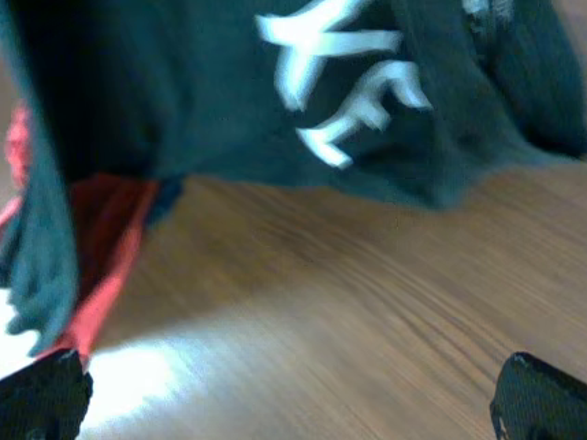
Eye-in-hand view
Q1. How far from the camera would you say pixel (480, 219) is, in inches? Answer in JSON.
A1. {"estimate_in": 12.4}

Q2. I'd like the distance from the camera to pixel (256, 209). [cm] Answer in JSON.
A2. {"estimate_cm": 39.7}

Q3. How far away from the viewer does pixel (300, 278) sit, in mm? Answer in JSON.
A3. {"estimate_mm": 359}

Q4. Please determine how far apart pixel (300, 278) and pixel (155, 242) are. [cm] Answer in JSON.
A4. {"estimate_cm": 16.1}

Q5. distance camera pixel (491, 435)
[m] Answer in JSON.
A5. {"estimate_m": 0.274}

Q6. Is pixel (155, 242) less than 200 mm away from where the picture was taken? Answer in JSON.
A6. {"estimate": false}

